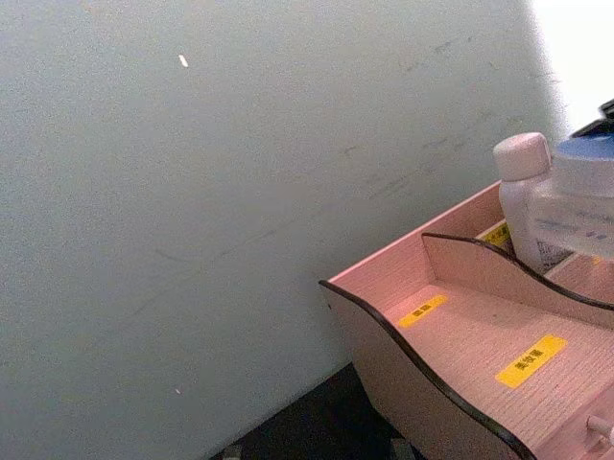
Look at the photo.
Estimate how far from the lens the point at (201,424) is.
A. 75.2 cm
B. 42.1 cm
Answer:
B
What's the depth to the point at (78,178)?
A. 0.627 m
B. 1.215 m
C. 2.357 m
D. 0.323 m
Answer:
D
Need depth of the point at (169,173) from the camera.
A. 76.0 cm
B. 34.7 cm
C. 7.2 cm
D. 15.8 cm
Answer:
B
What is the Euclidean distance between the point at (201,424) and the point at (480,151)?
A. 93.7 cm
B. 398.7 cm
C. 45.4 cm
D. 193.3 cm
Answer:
C
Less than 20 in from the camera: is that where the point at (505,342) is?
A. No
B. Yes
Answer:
B
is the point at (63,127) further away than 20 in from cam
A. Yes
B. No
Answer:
B
